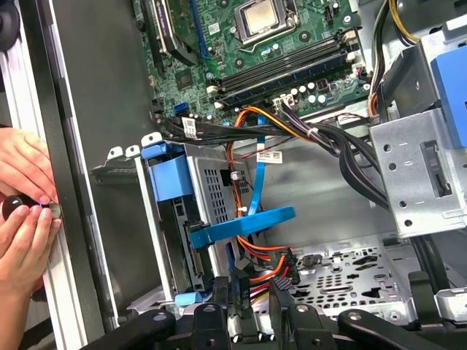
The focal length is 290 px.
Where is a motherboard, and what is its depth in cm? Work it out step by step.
Location: (221, 56)
Opposite edges: (147, 62), (363, 62)
Span in pixels = 363 - 147 = 216 px
Actual span: about 25.8 cm
Distance = focal length * actual span / span in pixels = 290 * 25.8 / 216 = 34.6 cm
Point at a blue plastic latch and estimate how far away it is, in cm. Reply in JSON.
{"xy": [246, 225], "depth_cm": 15.6}
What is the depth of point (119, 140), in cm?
29.0
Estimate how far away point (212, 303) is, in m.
0.117
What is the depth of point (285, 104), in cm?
27.8
